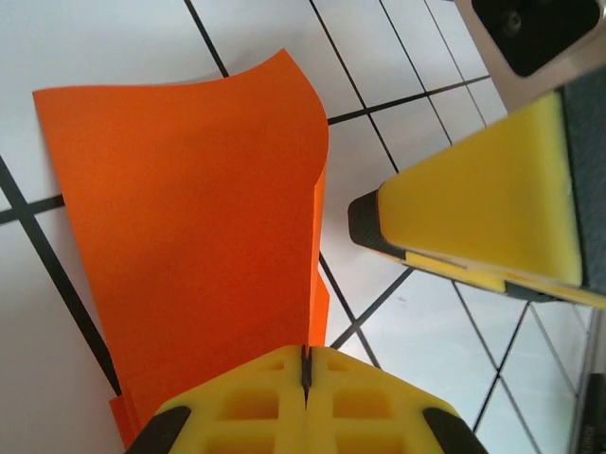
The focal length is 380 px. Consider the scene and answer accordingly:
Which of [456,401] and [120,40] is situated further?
[456,401]

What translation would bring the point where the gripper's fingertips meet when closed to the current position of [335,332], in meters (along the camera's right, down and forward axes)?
(0.015, 0.014, 0.080)

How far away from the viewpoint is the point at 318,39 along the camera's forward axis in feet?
0.773

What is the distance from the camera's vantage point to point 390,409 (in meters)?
0.067

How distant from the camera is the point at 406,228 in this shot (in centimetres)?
8.6

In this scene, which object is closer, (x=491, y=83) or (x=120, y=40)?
(x=120, y=40)

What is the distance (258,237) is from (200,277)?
0.030 meters

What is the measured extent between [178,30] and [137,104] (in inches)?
1.91

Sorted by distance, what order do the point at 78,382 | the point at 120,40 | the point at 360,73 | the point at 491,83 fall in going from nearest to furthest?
1. the point at 78,382
2. the point at 120,40
3. the point at 360,73
4. the point at 491,83

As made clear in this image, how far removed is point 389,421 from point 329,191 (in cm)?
14.8

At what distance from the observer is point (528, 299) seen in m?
0.145

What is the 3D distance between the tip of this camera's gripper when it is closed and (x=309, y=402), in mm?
28

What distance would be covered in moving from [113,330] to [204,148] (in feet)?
0.253

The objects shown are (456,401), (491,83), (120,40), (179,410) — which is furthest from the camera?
(491,83)

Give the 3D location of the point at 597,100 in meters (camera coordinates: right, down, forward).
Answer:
(0.052, -0.023, 0.065)

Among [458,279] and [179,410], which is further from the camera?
[458,279]

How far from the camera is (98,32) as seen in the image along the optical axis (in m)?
0.142

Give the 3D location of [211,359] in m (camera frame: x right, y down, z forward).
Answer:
(-0.031, 0.045, 0.130)

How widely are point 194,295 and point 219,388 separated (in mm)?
66

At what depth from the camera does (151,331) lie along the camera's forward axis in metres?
0.122

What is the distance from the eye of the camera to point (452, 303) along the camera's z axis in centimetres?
24.5

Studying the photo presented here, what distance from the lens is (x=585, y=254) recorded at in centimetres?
6.4

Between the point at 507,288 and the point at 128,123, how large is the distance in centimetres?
15.4

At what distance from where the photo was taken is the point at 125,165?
13.2 cm

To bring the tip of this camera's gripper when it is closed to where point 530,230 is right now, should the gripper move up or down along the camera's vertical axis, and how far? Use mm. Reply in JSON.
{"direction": "up", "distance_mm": 34}

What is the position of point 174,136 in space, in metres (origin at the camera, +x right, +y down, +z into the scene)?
(-0.050, -0.037, 0.147)

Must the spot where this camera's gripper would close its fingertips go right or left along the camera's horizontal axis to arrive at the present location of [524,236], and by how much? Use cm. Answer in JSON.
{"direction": "right", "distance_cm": 3.9}
